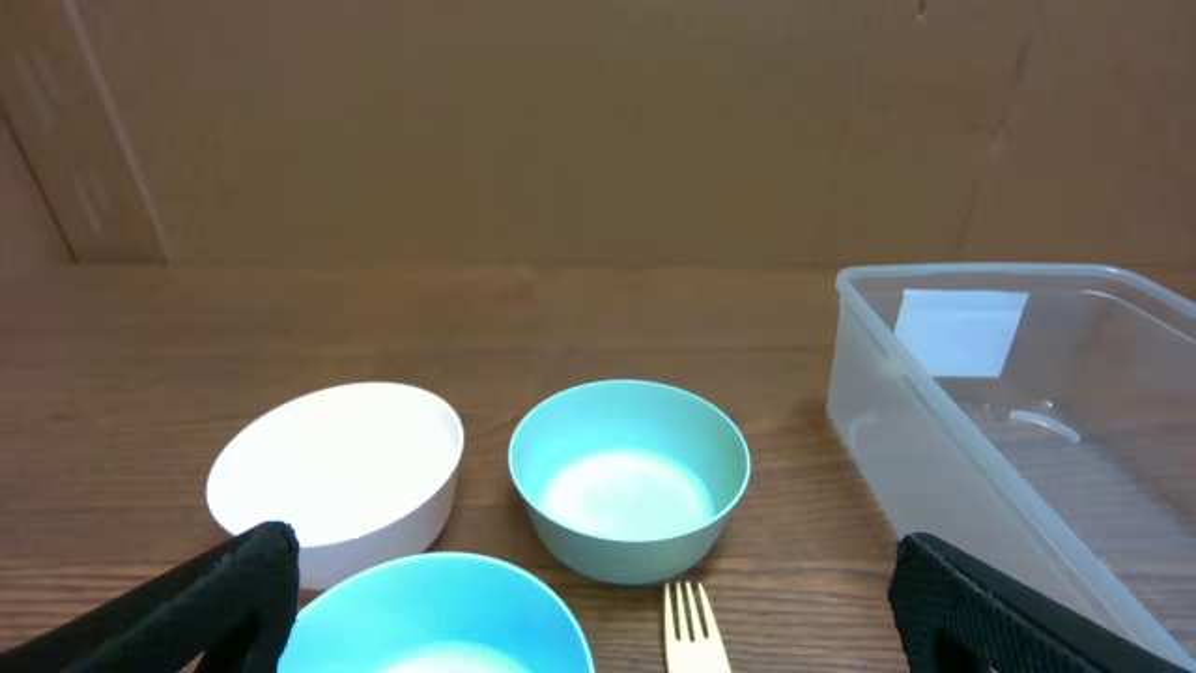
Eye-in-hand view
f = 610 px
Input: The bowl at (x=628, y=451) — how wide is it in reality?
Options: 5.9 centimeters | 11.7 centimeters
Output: 11.7 centimeters
